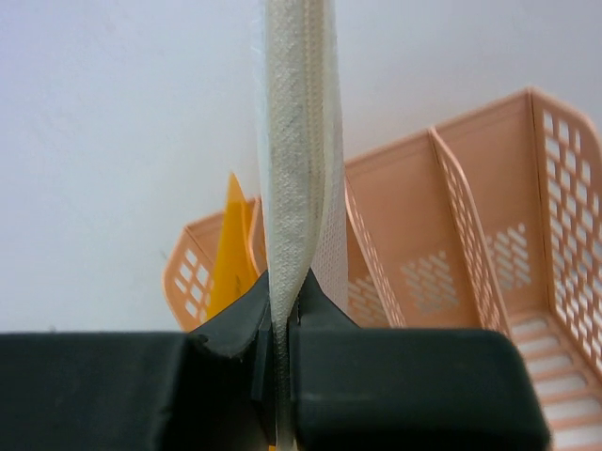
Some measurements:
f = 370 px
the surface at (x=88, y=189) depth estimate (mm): 423
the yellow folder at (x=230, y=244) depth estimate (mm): 270
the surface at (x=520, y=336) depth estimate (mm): 390
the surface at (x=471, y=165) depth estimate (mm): 316
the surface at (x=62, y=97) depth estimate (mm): 368
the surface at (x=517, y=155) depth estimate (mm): 308
